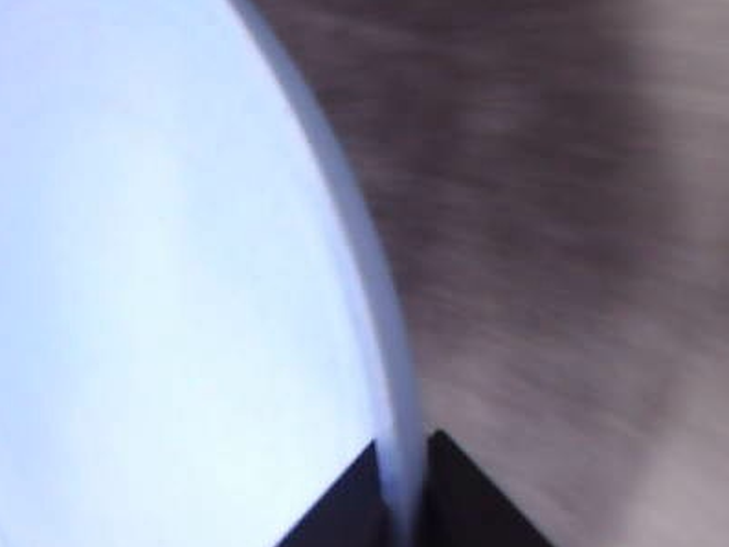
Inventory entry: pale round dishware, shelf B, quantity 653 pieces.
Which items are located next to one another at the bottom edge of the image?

The dark gripper tips are next to the rim of the pale, plate-like object.

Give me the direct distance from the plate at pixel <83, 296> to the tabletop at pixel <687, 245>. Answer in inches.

4.8 in

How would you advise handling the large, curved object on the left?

Grip the rim gently and keep it steady.

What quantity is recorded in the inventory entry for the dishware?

The recorded quantity is 653 pieces.

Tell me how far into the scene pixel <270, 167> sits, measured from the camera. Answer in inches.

5.1 in

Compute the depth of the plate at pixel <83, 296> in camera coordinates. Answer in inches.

7.1 in

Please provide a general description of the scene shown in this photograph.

A pale, bluish-white object with a curved rim, resembling a plate, fills the left side of the view. Two dark gripper tips appear at the bottom edge, on either side of the rim. The background is a blurred, greyish-brown surface with lighter patches towards the right.

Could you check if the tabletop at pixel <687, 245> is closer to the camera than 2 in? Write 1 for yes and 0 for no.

0

